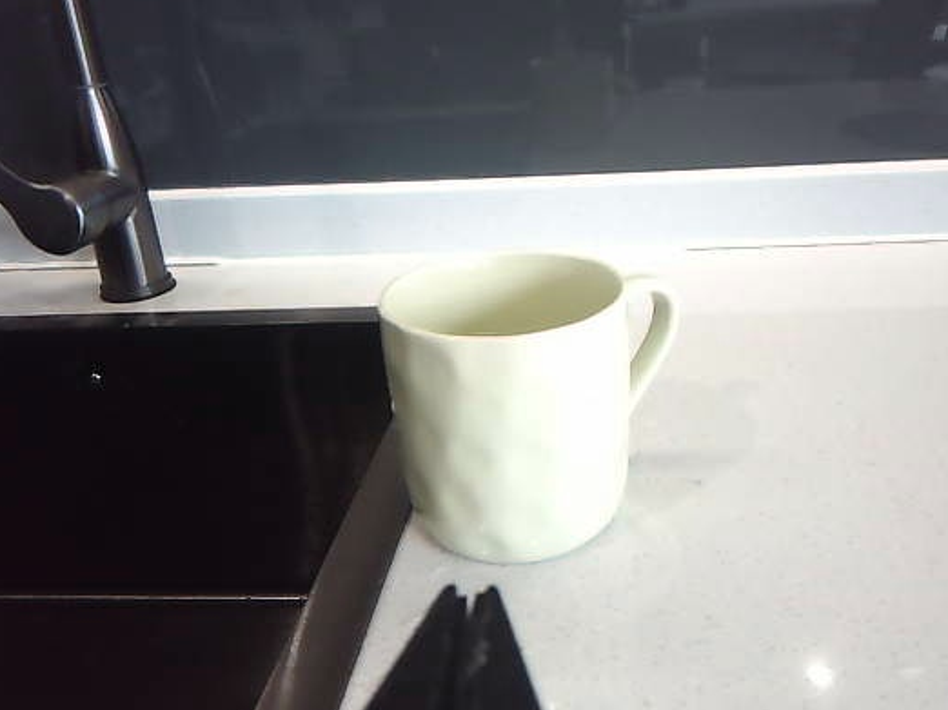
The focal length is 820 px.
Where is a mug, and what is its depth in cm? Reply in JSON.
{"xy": [514, 376], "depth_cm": 26.1}
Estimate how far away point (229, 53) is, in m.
0.60
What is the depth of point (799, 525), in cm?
30.9
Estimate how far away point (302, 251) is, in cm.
63.1
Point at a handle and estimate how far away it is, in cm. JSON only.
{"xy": [647, 358], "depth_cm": 34.6}
